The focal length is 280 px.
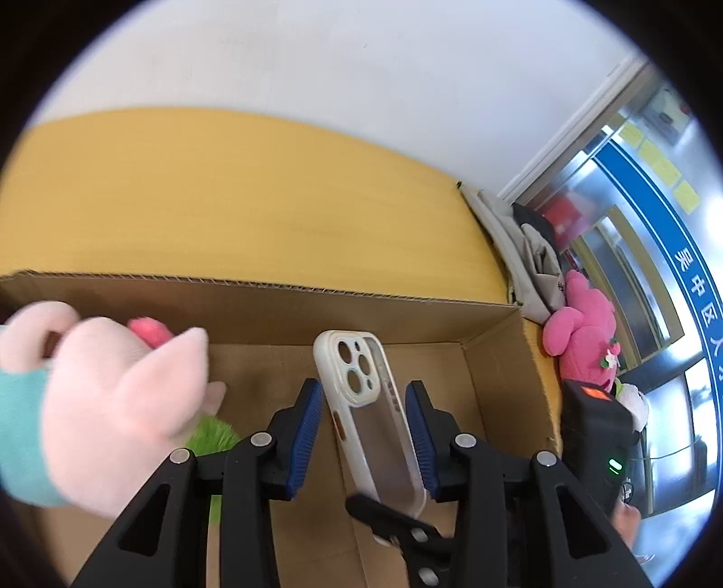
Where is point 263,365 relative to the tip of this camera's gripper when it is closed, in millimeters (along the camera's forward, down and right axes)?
(63, 4, -72)

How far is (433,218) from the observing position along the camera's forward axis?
441mm

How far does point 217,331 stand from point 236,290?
53 mm

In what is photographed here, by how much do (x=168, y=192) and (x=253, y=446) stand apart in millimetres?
293

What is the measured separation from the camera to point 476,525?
0.044 m

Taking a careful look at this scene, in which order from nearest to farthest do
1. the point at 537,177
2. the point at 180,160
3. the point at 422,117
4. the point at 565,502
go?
the point at 565,502
the point at 180,160
the point at 422,117
the point at 537,177

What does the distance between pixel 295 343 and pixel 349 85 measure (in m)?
0.478

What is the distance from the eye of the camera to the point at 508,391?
247mm

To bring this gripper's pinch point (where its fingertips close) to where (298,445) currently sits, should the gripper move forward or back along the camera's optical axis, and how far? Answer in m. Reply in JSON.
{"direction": "back", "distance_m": 0.051}

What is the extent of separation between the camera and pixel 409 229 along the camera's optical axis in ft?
1.267

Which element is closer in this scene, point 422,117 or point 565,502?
point 565,502

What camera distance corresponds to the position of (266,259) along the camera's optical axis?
24.9cm

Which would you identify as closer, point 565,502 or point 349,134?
point 565,502

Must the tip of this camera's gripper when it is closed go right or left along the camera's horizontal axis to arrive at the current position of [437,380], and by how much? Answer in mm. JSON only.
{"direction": "right", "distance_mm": 74}

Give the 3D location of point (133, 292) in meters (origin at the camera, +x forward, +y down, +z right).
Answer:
(0.109, -0.010, -0.120)

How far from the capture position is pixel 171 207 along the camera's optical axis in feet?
0.730

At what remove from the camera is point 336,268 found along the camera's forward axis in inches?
11.14

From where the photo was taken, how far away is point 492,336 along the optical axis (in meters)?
0.273

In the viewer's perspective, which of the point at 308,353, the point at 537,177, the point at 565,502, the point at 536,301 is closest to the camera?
the point at 565,502

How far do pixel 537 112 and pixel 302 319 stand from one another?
73.4 cm

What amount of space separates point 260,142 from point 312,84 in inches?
6.77

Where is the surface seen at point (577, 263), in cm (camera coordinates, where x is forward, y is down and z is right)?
(62.2, -14.1, 62.5)

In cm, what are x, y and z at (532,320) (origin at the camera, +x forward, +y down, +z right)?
(43.0, 1.6, 30.4)

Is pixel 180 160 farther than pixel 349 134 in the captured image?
No

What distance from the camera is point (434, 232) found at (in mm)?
417

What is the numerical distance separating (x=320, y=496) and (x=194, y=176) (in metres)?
0.347

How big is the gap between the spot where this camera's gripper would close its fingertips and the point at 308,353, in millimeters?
94
